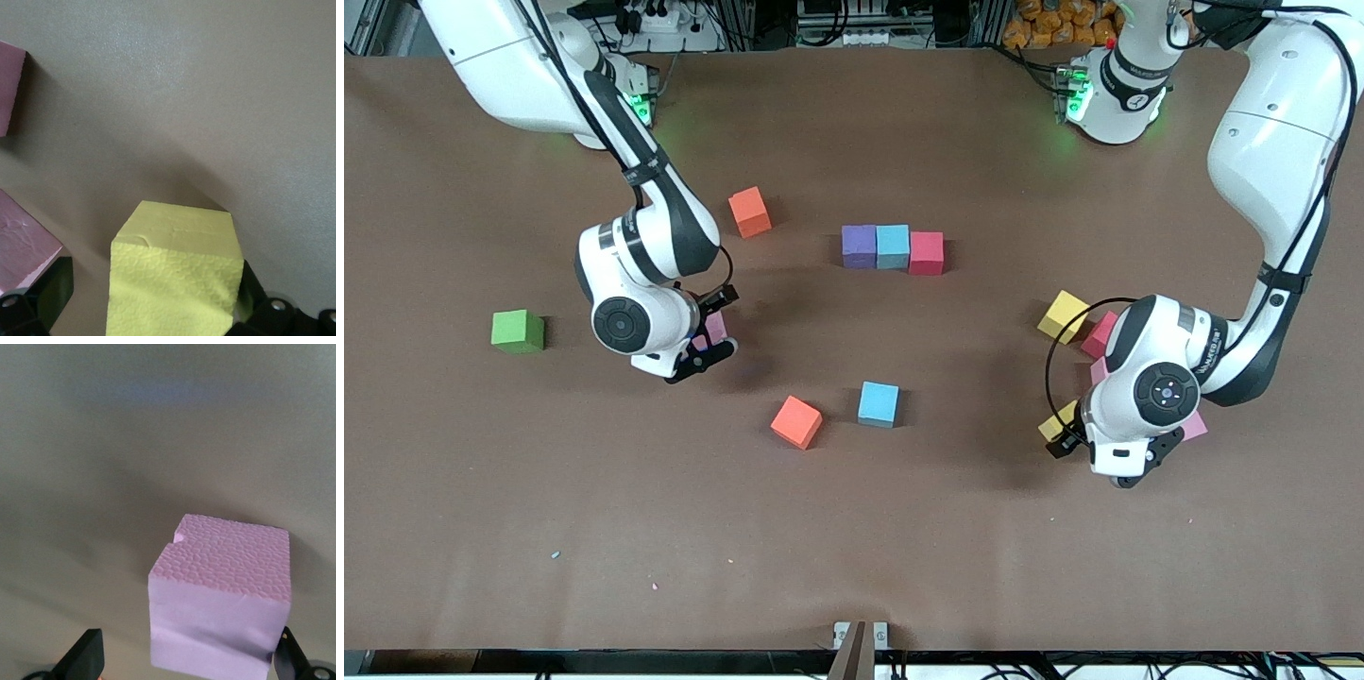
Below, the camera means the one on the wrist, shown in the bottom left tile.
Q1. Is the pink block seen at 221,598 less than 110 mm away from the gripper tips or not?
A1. Yes

